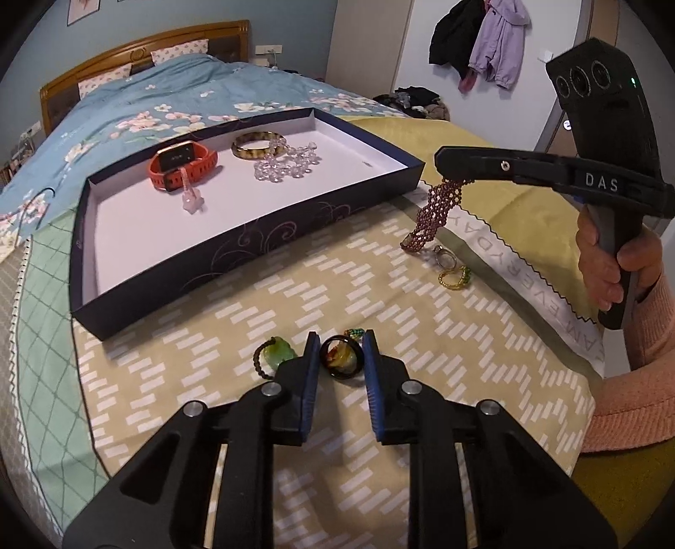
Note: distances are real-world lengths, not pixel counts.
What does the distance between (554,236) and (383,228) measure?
0.26 m

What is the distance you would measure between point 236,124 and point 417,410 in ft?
1.04

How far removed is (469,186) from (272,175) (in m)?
0.23

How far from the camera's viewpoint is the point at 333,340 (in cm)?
12.5

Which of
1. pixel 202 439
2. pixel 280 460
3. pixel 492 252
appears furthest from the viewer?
pixel 492 252

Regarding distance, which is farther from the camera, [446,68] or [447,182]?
[446,68]

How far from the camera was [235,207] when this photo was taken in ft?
0.63

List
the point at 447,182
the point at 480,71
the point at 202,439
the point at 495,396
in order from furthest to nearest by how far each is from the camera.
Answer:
the point at 480,71
the point at 447,182
the point at 495,396
the point at 202,439

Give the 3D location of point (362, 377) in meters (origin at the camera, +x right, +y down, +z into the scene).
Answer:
(0.011, 0.053, 0.123)

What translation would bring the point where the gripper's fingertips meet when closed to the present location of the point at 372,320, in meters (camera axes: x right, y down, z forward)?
(0.019, -0.007, 0.016)

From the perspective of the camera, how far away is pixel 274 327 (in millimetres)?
134

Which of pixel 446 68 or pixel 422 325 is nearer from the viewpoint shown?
pixel 422 325

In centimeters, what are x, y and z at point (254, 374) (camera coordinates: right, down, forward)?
(-4.2, 5.0, 11.6)

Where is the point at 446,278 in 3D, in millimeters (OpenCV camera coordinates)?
(77, 4, 177)

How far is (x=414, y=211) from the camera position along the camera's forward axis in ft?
0.73

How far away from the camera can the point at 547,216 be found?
0.936ft

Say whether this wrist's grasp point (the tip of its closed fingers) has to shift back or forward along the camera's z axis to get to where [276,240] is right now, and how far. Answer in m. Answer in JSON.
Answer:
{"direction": "forward", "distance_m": 0.032}

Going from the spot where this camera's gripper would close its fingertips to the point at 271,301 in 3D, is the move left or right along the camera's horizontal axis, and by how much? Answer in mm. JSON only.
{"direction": "left", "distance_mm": 39}

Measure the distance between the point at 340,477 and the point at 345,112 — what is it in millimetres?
822

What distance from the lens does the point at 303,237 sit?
0.18 meters

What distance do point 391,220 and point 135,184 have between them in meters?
0.26

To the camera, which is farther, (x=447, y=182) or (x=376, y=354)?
(x=447, y=182)

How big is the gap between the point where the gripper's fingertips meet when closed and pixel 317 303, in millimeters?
28

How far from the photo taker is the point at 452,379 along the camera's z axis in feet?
0.42

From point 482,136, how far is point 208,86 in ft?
5.25

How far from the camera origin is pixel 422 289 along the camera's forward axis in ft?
0.55

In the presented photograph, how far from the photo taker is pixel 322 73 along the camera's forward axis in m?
2.10
